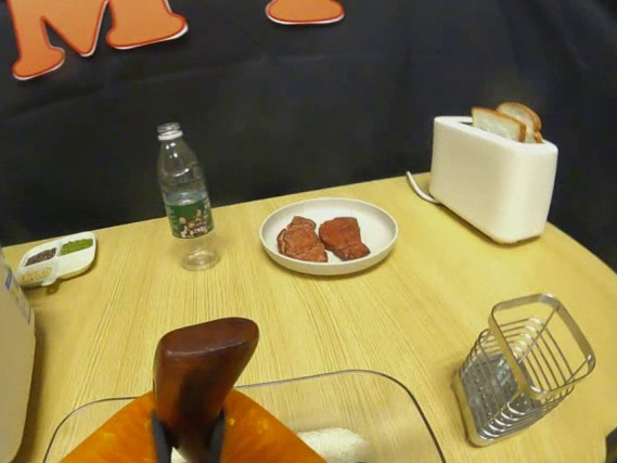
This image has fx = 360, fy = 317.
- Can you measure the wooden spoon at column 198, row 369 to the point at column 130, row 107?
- 61.0 cm.
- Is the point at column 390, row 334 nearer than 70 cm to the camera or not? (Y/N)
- Y.
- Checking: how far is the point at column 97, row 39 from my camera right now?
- 44.5 cm.
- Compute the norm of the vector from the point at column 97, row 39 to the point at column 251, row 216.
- 47.2 cm.
